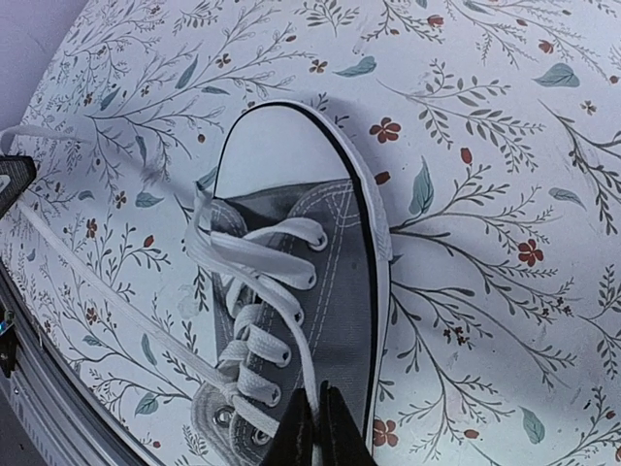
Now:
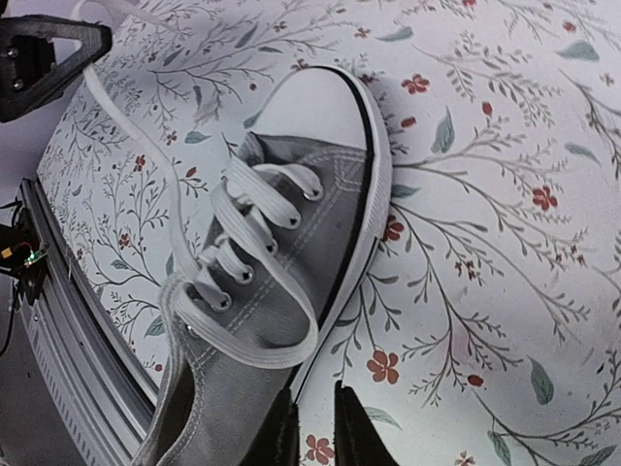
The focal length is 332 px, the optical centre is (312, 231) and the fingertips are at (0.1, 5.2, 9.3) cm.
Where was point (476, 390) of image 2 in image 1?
[473, 442]
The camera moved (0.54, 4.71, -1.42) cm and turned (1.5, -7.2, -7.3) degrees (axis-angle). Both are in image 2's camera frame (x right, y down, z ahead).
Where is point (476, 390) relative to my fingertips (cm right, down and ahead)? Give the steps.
Same point in image 1: (473, 442)
Lens distortion: too large to triangulate
Estimated depth ≈ 13.7 cm
Right of the camera ≈ 8.2 cm
Down from the camera ≈ 7.9 cm
Offset = (right, down, depth) − fingertips = (8.2, 7.9, 13.7) − (0.1, 5.2, 9.3) = (8.1, 2.7, 4.4) cm
If I closed now, would that point be between the fingertips? no
